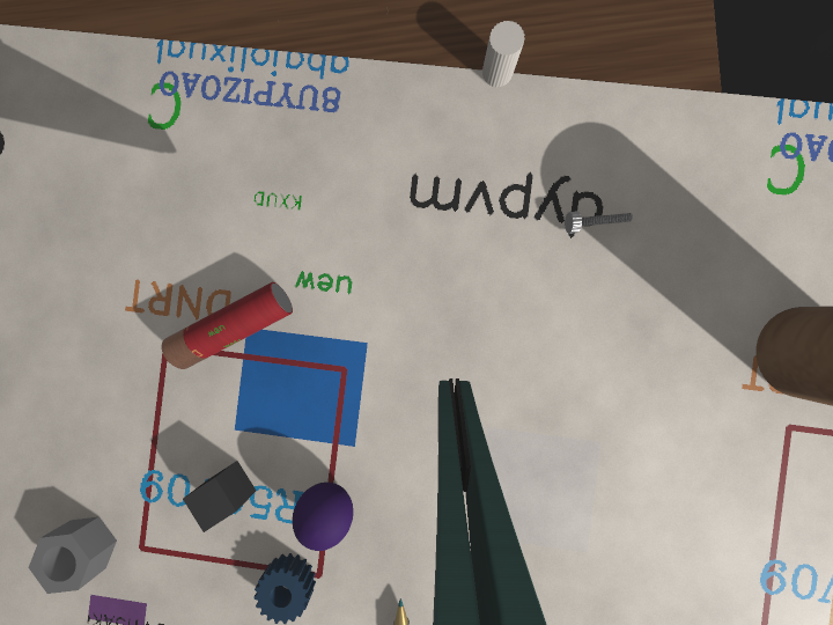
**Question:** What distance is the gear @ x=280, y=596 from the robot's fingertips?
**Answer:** Around 20 centimeters.

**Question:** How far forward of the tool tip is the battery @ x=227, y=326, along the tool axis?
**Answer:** Around 8 centimeters.

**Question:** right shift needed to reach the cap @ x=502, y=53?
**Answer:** Yes.

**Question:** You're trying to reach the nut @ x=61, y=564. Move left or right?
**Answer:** Left.

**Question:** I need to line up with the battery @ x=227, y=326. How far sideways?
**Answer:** 12 centimeters left.

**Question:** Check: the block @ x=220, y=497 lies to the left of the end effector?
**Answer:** Yes.

